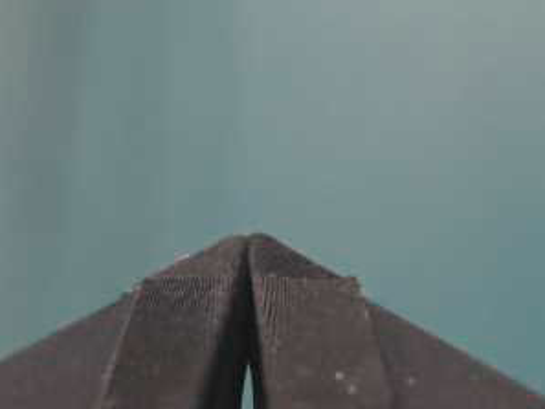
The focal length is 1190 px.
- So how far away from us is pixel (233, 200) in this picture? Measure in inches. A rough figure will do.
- around 17in
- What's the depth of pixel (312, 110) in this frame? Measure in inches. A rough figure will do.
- around 17in
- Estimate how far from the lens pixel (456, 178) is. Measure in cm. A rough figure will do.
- around 43cm
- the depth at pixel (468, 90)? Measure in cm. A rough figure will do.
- around 45cm
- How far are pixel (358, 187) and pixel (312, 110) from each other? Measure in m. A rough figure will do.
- around 0.04m
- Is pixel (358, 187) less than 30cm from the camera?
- no
